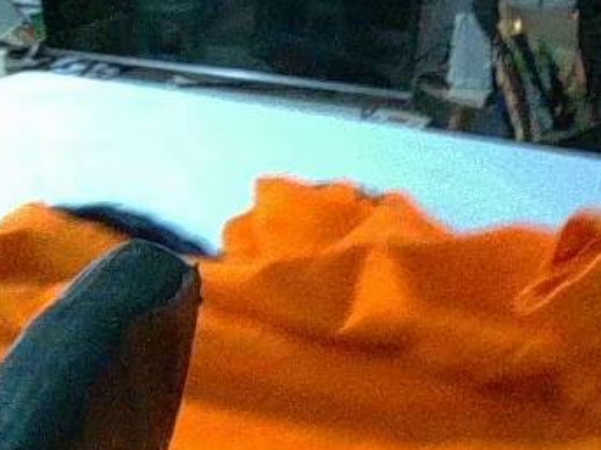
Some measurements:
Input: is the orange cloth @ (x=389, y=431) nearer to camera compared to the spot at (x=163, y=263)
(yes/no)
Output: No
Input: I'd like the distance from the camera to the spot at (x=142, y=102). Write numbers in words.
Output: Thirty inches
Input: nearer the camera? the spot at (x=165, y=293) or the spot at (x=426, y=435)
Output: The spot at (x=165, y=293)
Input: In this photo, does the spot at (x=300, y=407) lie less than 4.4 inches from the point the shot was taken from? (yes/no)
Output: No
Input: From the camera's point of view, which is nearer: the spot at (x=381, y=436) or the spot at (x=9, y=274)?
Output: The spot at (x=381, y=436)
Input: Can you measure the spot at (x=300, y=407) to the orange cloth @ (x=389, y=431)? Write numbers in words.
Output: One inch
